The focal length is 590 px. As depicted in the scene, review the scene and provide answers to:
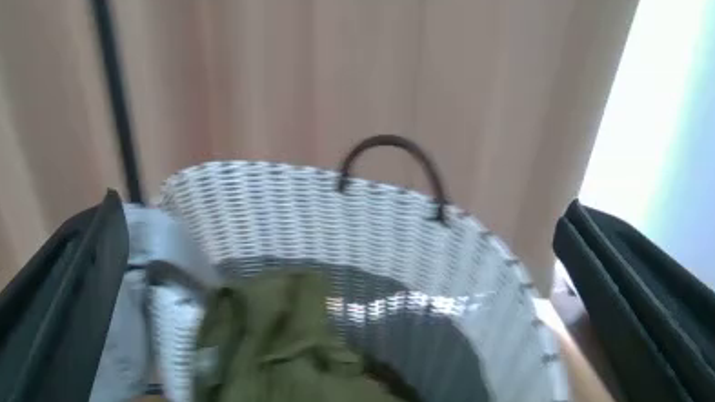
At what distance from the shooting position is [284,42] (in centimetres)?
93.6

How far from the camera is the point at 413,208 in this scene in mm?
699

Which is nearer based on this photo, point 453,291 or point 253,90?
point 453,291

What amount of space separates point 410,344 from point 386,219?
0.162 m

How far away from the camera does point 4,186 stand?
92.7cm

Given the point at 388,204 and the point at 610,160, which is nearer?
the point at 388,204

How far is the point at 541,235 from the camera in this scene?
46.34 inches

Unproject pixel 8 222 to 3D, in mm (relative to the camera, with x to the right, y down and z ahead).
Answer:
(-609, 36, 964)

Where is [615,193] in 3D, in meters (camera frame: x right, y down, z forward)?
(0.415, -0.010, 0.991)

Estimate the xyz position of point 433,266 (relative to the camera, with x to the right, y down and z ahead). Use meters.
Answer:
(0.087, 0.076, 0.687)

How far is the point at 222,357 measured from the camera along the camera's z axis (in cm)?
48.6

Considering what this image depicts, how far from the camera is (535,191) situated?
3.800ft

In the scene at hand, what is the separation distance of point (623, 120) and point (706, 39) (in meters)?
0.182

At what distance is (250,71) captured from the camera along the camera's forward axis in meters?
0.946

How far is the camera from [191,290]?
506 mm

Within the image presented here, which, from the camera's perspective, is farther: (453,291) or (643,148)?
(643,148)

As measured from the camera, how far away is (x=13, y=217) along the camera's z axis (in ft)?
3.158

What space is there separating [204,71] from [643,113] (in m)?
0.673

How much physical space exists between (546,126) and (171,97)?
64.8 centimetres

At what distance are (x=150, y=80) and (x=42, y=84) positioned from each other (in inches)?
6.22

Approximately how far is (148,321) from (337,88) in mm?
579
